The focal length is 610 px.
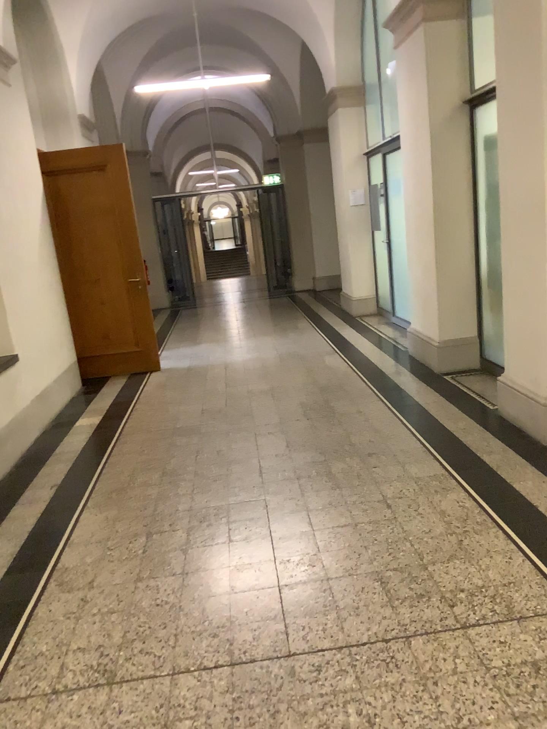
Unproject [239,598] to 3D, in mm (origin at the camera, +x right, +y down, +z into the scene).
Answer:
(-140, 935, 2404)

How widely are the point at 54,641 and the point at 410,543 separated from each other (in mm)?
1488

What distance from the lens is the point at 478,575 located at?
2.38 metres

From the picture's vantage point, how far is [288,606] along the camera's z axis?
7.61 ft

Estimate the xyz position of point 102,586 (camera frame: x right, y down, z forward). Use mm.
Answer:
(-733, 956, 2582)

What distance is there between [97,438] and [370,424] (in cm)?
200

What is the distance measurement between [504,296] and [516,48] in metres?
1.39

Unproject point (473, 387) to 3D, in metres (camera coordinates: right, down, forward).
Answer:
(1.50, 0.19, 4.59)

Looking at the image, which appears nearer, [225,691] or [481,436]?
[225,691]

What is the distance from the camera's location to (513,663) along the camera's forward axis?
192cm

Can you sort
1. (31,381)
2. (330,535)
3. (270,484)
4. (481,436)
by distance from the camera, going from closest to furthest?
(330,535)
(270,484)
(481,436)
(31,381)

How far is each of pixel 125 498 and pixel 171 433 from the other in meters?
1.06

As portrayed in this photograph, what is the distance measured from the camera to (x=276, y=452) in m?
3.88

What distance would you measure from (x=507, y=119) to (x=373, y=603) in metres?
2.77

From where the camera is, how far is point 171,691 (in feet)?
6.43

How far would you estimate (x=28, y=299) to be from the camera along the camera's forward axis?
4816mm

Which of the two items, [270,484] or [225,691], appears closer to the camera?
[225,691]

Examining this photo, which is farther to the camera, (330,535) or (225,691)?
(330,535)

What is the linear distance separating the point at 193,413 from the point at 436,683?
3.27 metres

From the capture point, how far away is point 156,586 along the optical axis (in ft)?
8.34

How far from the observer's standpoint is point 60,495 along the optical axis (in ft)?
11.7

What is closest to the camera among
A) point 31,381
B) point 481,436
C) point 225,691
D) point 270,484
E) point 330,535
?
point 225,691

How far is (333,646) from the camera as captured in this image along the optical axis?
6.82ft
